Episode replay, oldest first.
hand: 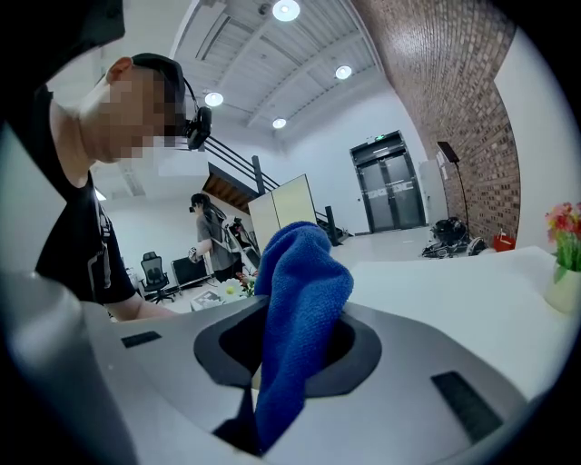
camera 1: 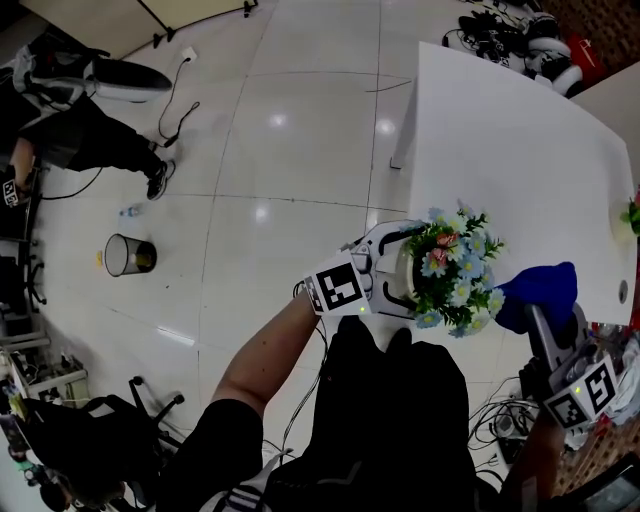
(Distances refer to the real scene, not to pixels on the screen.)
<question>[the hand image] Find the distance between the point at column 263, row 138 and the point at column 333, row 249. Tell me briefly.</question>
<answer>19.2ft or so.</answer>
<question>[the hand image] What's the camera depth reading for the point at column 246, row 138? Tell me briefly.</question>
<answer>The camera is 16.8ft from the point at column 246, row 138.</answer>
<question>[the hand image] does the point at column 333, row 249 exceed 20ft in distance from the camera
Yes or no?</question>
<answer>No</answer>
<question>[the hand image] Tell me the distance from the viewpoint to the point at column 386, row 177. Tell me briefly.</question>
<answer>Its depth is about 13.2ft.</answer>
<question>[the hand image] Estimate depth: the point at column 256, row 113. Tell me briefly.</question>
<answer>About 15.3ft.</answer>
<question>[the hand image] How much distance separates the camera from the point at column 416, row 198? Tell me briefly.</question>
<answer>11.5ft.</answer>
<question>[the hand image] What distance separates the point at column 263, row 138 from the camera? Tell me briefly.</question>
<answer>It's 19.0ft away.</answer>
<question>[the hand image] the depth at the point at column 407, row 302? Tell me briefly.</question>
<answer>About 0.9ft.</answer>
